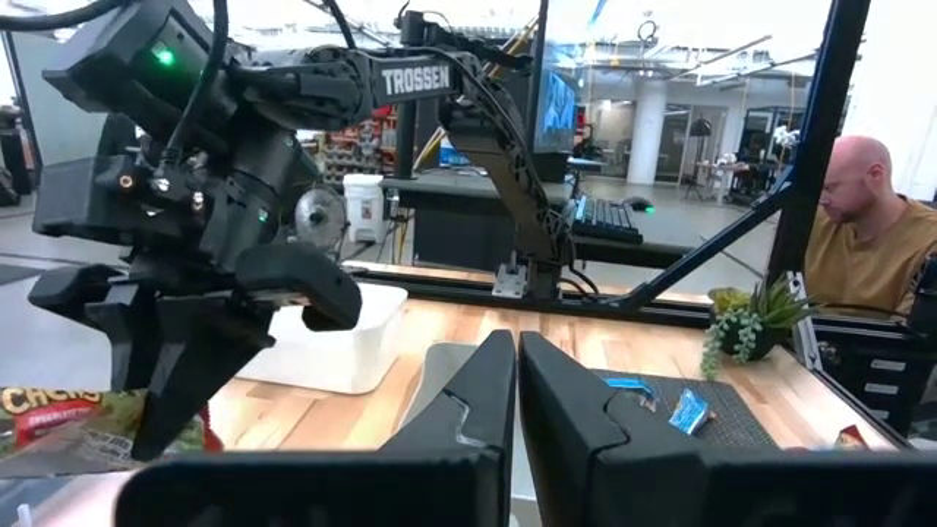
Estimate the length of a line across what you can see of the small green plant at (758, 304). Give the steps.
Actual size ≈ 17.3 cm
Edges: (704, 344), (788, 282)
Size in pixels = √((788 − 704)² + (344 − 282)²) = 104 px
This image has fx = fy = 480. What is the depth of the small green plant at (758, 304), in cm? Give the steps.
Depth = focal length × actual size ÷ size in pixels = 480 × 17.3 ÷ 104 = 79.8 cm
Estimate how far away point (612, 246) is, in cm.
133.8
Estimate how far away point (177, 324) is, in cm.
23.1
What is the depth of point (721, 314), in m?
0.817
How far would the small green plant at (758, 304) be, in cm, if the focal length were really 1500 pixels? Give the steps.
Depth = focal length × actual size ÷ size in pixels = 1500 × 17.3 ÷ 104 = 249.5 cm
